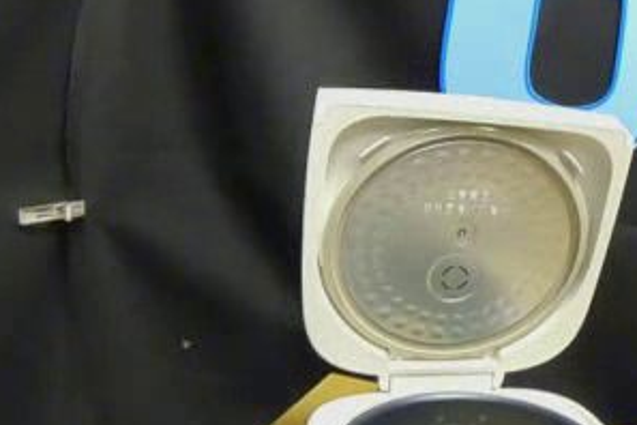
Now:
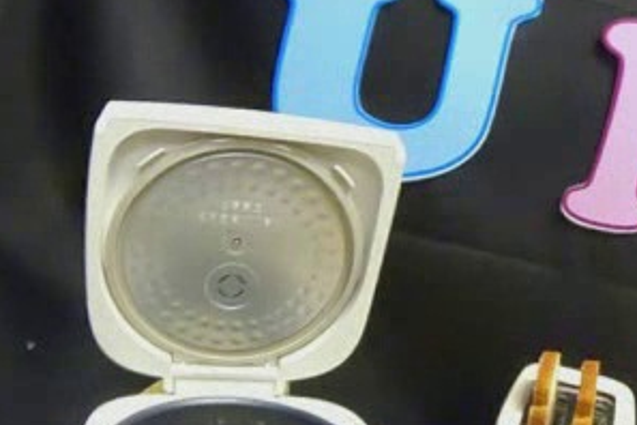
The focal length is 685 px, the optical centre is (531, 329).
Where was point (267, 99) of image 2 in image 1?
[438, 85]
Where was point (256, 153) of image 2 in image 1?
[483, 140]
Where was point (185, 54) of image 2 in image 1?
[340, 42]
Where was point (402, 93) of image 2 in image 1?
[574, 75]
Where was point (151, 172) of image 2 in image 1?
[374, 162]
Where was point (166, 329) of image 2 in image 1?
[383, 325]
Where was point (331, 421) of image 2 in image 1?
[561, 413]
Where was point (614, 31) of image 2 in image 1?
out of view
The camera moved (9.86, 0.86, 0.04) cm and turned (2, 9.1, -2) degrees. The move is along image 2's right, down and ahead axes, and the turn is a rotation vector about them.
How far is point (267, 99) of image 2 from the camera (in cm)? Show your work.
In image 1: (438, 85)
Lens distortion: too large to triangulate
Depth: about 76.2 cm
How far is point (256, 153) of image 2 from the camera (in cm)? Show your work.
In image 1: (483, 140)
Lens distortion: too large to triangulate
Depth: about 44.5 cm
